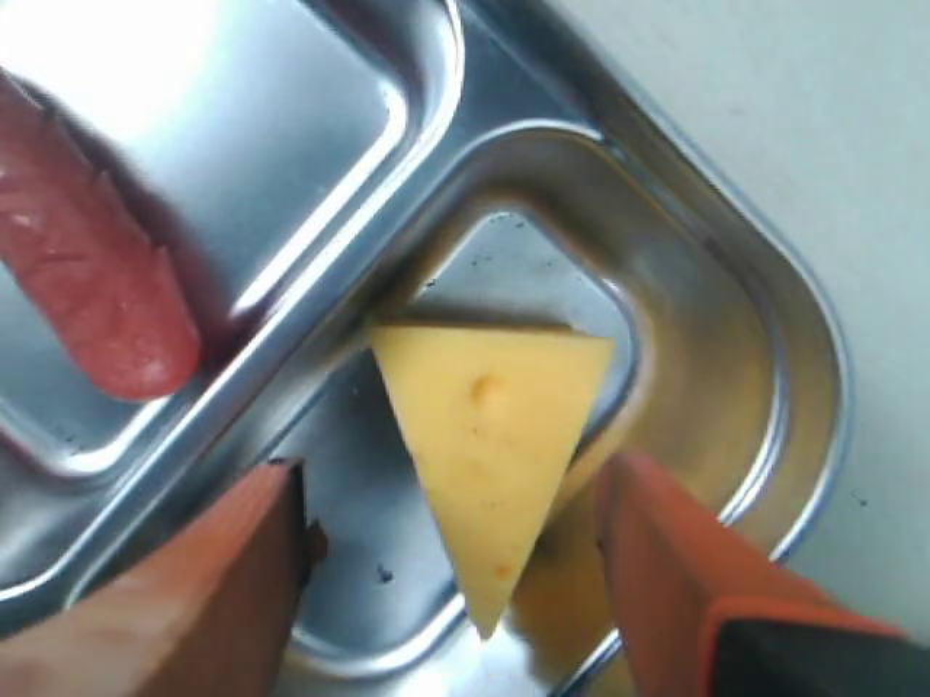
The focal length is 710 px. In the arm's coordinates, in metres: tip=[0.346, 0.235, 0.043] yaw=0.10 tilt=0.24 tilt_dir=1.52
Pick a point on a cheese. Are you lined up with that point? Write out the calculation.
Cheese: at (493, 437)
Going straight down, the gripper lands at: (451, 450)
Offset right in the image ≈ 0.009 m
Offset up in the image ≈ 0.003 m
Image right, in the arm's axes = (cos(yaw), sin(yaw)) = (cos(0.10), sin(0.10)) = (0.995, 0.100)
Image up, in the arm's axes = (-sin(yaw), cos(yaw)) = (-0.100, 0.995)
Move = offset right × image right + offset up × image up = 0.009 × (0.995, 0.100) + 0.003 × (-0.100, 0.995) = (0.009, 0.004) m
Goal = tip + move = (0.346, 0.235) + (0.009, 0.004) = (0.355, 0.239) m
Length of the move = √(0.009² + 0.004²) = 0.010 m
Lined up (within 0.02 m)? 0.010 < 0.02, so yes
